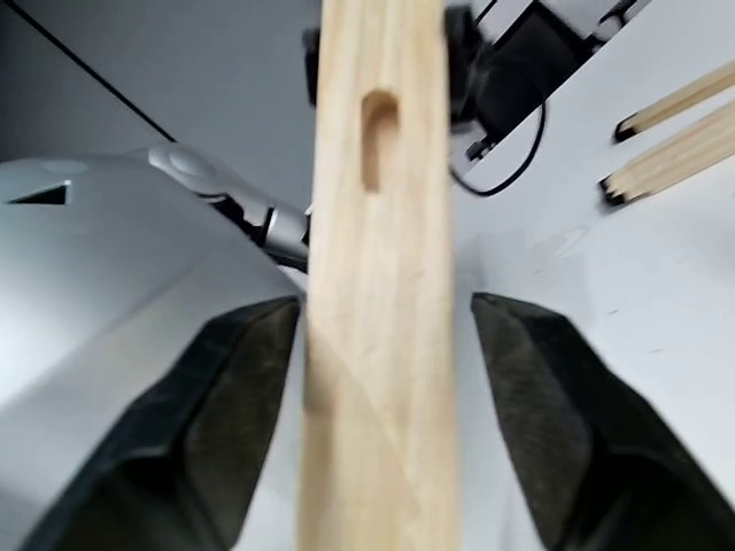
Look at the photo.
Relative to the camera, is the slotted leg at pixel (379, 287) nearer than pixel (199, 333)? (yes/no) No
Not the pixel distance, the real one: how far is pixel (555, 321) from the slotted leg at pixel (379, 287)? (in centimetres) 4cm
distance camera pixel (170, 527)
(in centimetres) 5cm
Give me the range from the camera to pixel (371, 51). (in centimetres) 11cm
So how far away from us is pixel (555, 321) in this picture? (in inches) 3in
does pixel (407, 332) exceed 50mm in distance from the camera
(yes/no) Yes
